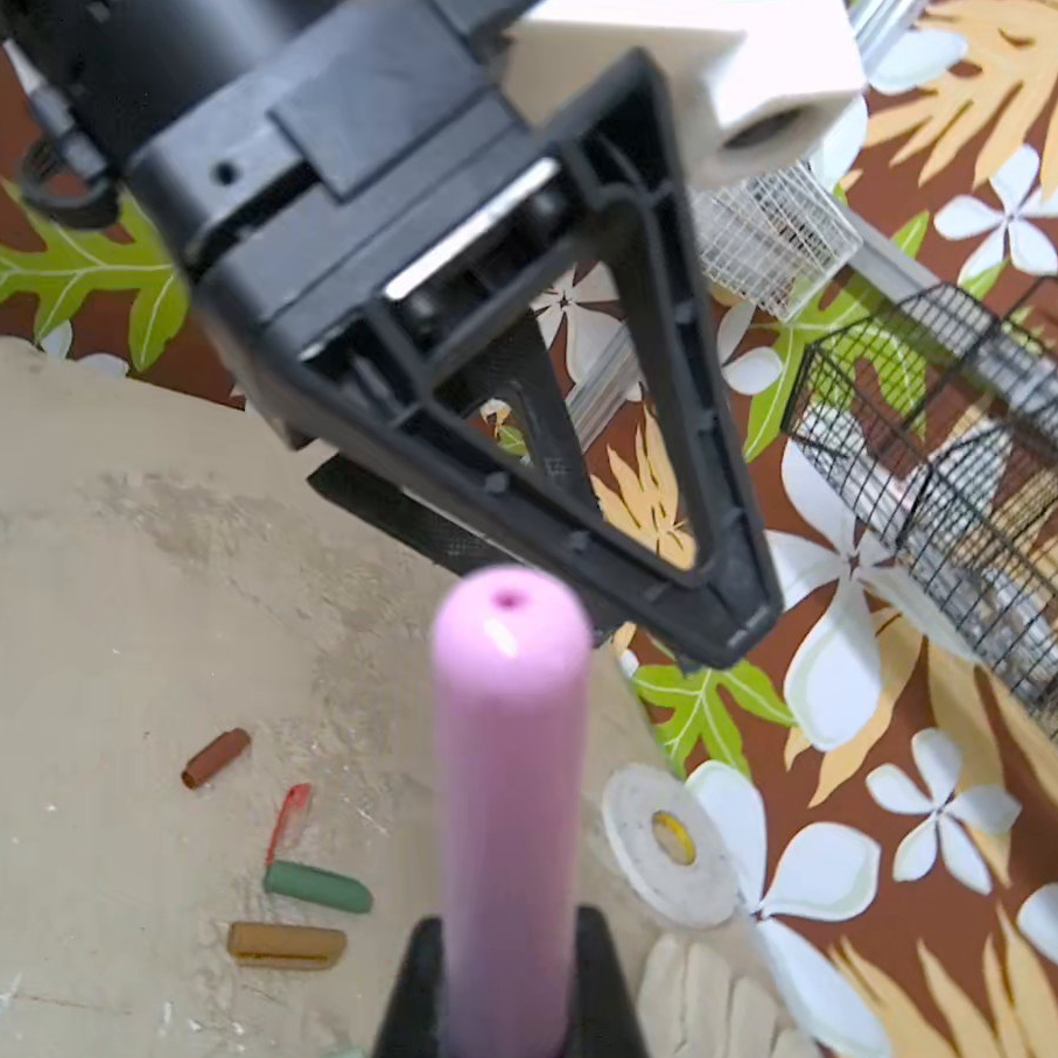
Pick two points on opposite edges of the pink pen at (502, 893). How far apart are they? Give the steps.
True size ≈ 1.1 cm
Edges: (442, 891), (575, 897)
Apparent size = sqrt((575 - 442)^2 + (897 - 891)^2) = 133 px
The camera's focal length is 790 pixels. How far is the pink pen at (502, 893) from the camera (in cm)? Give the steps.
Depth = focal length * true size / apparent size = 790 * 1.1 / 133 = 6.5 cm
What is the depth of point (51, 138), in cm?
13.6
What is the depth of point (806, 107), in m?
0.165
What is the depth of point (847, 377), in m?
0.635
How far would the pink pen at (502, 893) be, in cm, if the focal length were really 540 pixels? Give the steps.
Depth = focal length * true size / apparent size = 540 * 1.1 / 133 = 4.5 cm
